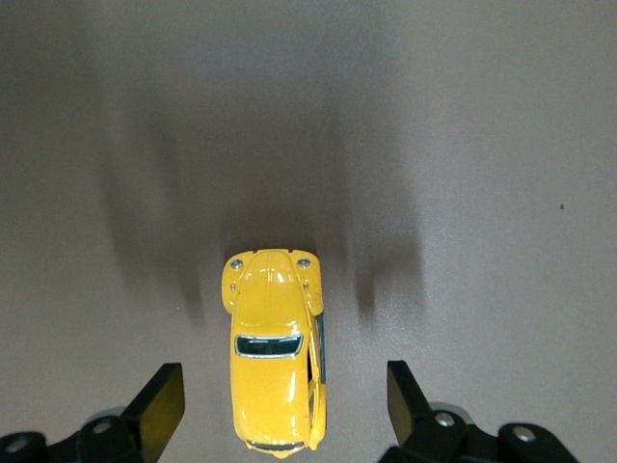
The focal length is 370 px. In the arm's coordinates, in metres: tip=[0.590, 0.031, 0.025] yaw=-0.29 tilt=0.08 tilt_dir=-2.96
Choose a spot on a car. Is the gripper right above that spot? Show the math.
Car: pixel (276, 351)
Spot straight below the gripper: (286, 368)
Offset right in the picture: about -0.003 m
Offset up in the picture: about 0.013 m
Picture right, in the arm's axes = (cos(yaw), sin(yaw)) = (cos(-0.29), sin(-0.29)) = (0.958, -0.286)
Picture up, in the arm's axes = (-sin(yaw), cos(yaw)) = (0.286, 0.958)
Move = offset right * picture right + offset up * picture up = -0.003 * (0.958, -0.286) + 0.013 * (0.286, 0.958) = (0.001, 0.013) m
Target = tip + move = (0.590, 0.031) + (0.001, 0.013) = (0.591, 0.044) m
Distance to move = sqrt(0.001^2 + 0.013^2) = 0.013 m
Lined up (within 0.02 m)? 0.013 < 0.02, so yes
